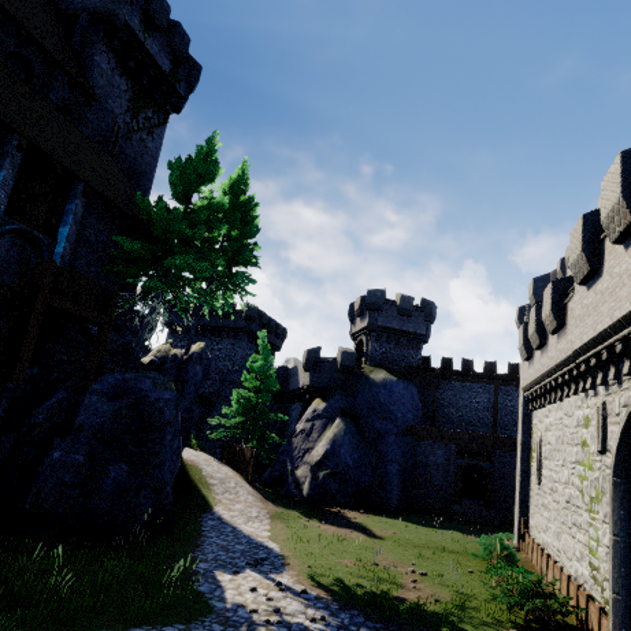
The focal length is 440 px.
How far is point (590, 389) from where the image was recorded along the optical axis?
1317 centimetres

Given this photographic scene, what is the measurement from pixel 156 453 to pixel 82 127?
17.3 metres

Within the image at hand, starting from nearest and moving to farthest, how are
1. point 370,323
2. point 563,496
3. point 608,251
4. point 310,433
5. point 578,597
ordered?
point 608,251 < point 578,597 < point 563,496 < point 310,433 < point 370,323

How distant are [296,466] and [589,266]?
25.0 m

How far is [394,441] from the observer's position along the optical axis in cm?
3135

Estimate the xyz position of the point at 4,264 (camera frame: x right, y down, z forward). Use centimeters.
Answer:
(-1704, -270, 2621)

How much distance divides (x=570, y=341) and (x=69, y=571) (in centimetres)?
1662

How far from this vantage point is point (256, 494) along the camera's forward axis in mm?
25603

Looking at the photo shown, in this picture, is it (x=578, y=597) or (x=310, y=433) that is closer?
(x=578, y=597)

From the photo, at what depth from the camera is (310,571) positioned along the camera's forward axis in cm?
1505

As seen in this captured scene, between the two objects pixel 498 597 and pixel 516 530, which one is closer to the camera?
pixel 498 597

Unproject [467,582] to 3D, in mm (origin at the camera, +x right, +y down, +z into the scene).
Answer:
(5327, 9343, 14420)

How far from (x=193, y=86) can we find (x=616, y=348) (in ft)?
101

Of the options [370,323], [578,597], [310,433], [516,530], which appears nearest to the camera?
[578,597]

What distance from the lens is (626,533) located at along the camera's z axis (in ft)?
33.1

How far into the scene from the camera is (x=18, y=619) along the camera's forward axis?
28.7 feet

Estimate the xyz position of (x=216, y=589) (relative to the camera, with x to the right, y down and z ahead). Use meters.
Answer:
(-2.82, 8.01, 12.72)

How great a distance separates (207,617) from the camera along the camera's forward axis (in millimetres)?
10783

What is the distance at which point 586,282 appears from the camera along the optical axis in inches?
517

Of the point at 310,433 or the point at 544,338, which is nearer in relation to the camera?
the point at 544,338

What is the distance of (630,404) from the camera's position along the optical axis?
9.90 metres

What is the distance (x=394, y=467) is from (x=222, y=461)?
12.7 meters

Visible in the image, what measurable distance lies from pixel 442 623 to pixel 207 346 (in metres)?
43.2
